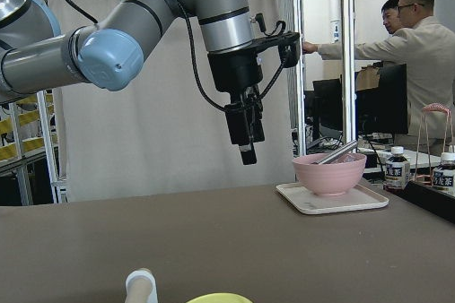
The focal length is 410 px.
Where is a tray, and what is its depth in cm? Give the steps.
Pixel: (360, 198)
Endpoints: (285, 198), (387, 201)
Span in the image = √((387 - 285)² + (201 - 198)²) = 102 px
Actual span ≈ 25.0 cm
Depth = focal length · actual span / span in the image = 410 · 25.0 / 102 = 100.5 cm
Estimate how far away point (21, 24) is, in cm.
64.2
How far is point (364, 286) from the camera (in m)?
0.61
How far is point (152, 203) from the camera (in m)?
1.24
